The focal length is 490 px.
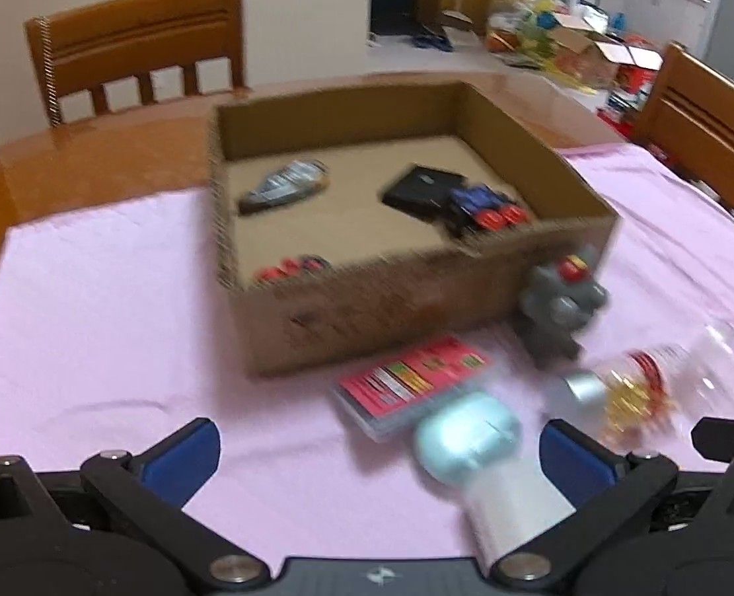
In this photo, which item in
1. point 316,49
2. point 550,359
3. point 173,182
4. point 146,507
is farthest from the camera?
point 316,49

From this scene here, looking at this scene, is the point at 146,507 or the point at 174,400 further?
the point at 174,400

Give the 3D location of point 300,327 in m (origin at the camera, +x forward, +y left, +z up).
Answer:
(0.263, 0.036, -0.016)

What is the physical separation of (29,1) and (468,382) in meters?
2.171

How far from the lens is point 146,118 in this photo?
540mm

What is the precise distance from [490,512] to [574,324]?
0.125 m

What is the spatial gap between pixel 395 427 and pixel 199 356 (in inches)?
5.24

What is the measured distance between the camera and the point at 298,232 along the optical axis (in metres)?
0.361

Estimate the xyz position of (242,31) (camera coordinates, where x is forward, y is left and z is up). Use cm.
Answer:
(74.5, 21.8, 46.1)

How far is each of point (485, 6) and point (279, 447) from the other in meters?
4.028

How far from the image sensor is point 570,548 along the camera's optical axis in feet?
0.192

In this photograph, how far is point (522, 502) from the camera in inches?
7.86

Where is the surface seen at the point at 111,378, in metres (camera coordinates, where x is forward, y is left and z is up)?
(0.279, 0.161, -0.050)

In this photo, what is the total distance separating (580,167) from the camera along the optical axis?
0.481 m

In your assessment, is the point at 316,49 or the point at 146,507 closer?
the point at 146,507

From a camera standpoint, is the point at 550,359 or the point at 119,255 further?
the point at 119,255

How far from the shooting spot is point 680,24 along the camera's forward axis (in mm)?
3222

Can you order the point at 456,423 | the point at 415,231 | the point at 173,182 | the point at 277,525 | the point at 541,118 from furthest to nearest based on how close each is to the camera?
the point at 541,118 > the point at 173,182 > the point at 415,231 > the point at 456,423 > the point at 277,525

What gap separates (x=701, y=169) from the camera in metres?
0.553

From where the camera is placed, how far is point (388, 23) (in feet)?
11.436

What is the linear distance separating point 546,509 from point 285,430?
0.144m

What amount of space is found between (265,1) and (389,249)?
1883 millimetres

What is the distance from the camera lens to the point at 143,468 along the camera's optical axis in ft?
0.321
